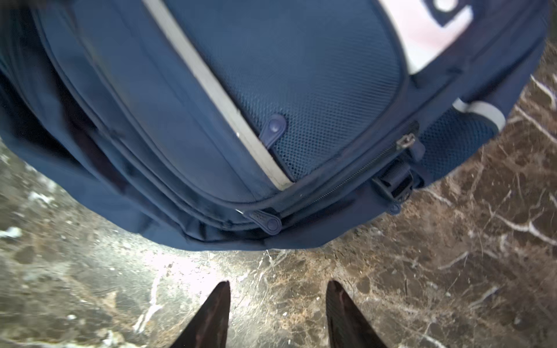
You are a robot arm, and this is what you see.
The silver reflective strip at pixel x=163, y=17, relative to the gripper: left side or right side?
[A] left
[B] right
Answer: A
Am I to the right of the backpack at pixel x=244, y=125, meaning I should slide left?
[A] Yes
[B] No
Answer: A
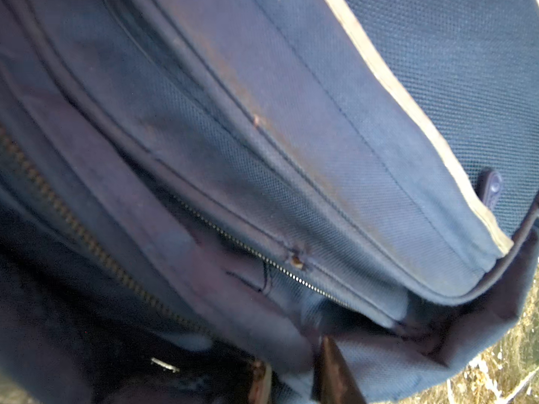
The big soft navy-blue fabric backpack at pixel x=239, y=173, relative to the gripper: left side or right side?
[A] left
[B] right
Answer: A
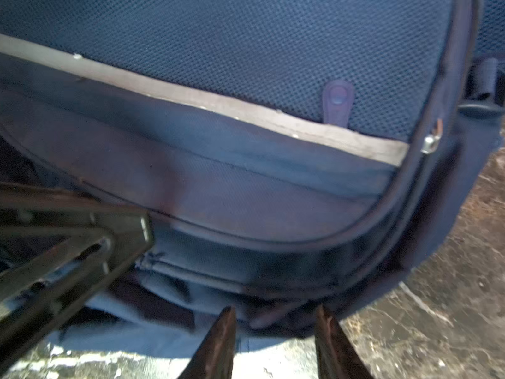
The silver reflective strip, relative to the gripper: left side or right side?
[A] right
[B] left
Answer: A
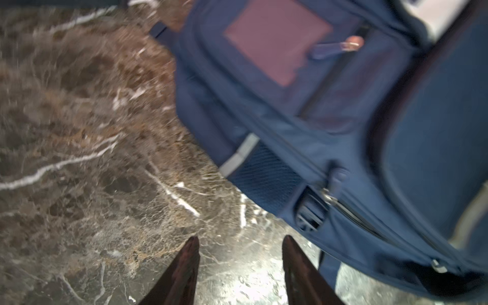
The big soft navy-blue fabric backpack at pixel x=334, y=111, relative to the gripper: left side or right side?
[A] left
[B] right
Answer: B
